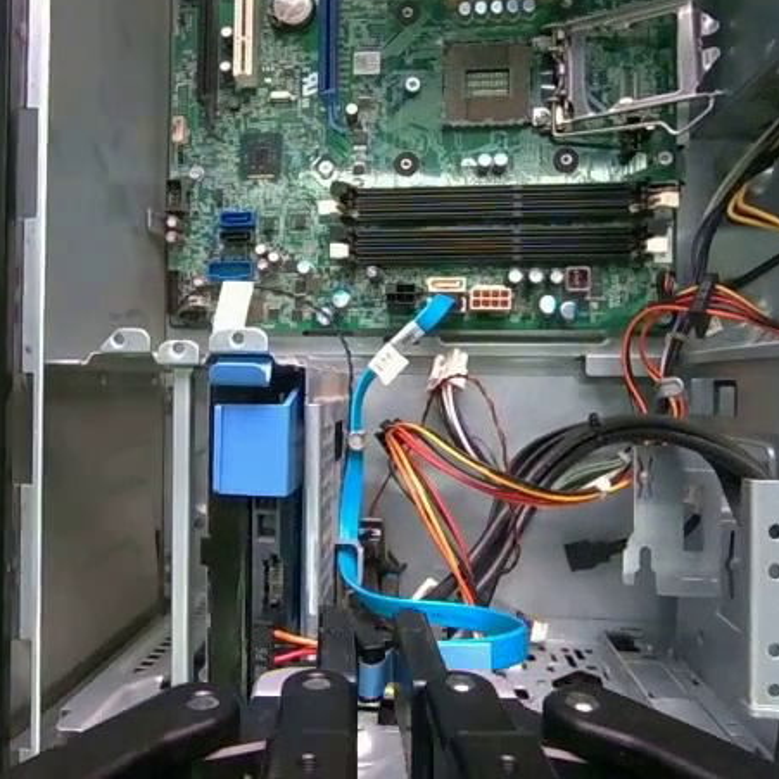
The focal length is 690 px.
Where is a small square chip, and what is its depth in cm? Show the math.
Pixel: (263, 149)
Edge pixels: (261, 133), (261, 178)
Size in pixels = 178 - 133 = 45 px
Real size ~ 2.2 cm
Distance from the camera = focal length * real size / size in pixels = 690 * 2.2 / 45 = 33.7 cm
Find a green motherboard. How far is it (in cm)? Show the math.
Pixel: (370, 161)
Edge pixels: (171, 141), (674, 141)
Size in pixels = 674 - 171 = 503 px
Real size ~ 24.0 cm
Distance from the camera = focal length * real size / size in pixels = 690 * 24.0 / 503 = 32.9 cm
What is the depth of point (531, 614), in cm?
33.4
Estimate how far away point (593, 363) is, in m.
0.32
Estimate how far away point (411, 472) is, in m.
0.28
